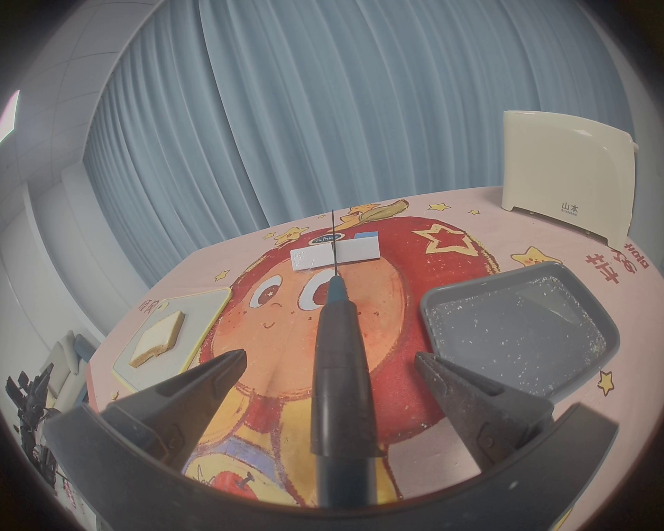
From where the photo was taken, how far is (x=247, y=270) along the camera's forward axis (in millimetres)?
305

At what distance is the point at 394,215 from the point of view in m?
0.318

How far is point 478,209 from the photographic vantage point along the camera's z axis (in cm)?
24.8

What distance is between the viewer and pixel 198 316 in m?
0.222

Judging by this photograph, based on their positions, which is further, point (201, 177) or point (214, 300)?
point (201, 177)

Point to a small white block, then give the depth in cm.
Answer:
(358, 250), 21.8 cm

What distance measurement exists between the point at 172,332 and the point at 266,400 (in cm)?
18.8

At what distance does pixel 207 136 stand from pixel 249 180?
0.397 meters

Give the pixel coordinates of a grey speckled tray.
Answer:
(519,324)

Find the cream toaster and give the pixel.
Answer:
(567, 173)

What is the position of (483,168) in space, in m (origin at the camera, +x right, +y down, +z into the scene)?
(0.759, -0.481, 0.659)

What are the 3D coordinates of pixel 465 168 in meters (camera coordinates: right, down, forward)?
(0.653, -0.474, 0.683)

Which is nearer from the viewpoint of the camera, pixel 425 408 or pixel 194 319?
pixel 425 408

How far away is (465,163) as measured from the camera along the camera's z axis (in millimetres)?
670

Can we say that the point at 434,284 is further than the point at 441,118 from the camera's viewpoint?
No

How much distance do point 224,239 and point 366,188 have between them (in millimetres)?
1062

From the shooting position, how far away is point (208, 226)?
3.985ft

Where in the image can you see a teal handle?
[339,374]

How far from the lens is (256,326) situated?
180 millimetres

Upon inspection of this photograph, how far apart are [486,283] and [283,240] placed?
354 mm

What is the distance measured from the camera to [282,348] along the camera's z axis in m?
0.148
